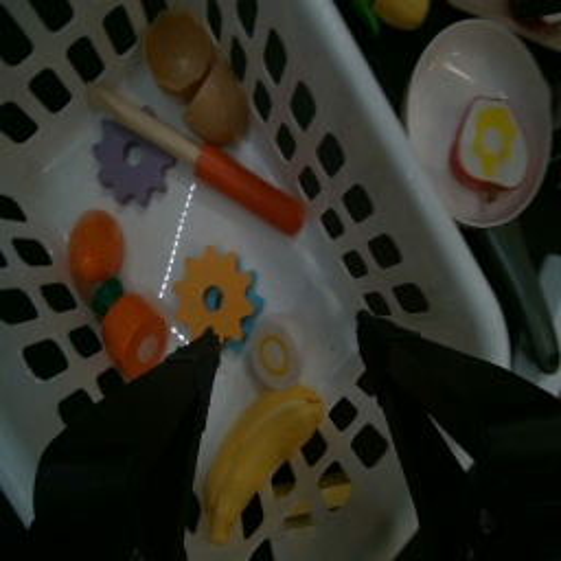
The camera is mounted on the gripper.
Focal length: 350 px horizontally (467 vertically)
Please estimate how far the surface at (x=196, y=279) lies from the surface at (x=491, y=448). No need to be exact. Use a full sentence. Taking depth into account, the surface at (x=196, y=279) and the surface at (x=491, y=448) are 174 millimetres apart.
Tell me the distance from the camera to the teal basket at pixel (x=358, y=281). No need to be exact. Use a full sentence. I can't answer that: there isn't a teal basket in the photo.
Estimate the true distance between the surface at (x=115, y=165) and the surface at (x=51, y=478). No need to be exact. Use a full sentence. The real-world distance between the surface at (x=115, y=165) and the surface at (x=51, y=478) is approximately 177 millimetres.
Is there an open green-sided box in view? No.
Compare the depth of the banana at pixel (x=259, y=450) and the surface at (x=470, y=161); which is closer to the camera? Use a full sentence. Of the surface at (x=470, y=161) and the banana at pixel (x=259, y=450), the one nearer the lens is the banana at pixel (x=259, y=450).
